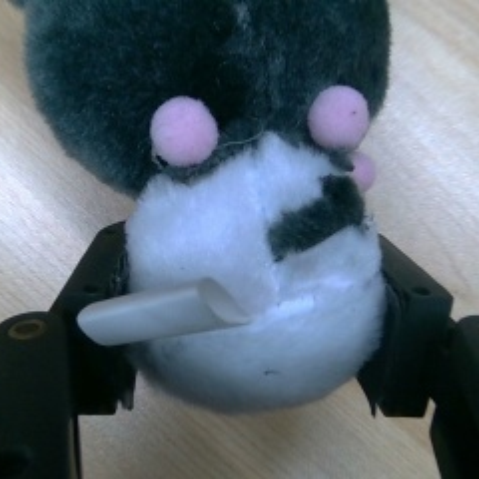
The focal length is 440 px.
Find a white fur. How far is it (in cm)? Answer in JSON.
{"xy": [268, 364], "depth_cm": 6.2}
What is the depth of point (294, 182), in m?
0.061
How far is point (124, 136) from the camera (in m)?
0.068
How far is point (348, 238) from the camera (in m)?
0.063
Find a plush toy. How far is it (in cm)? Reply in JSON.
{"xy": [208, 98], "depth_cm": 6.3}
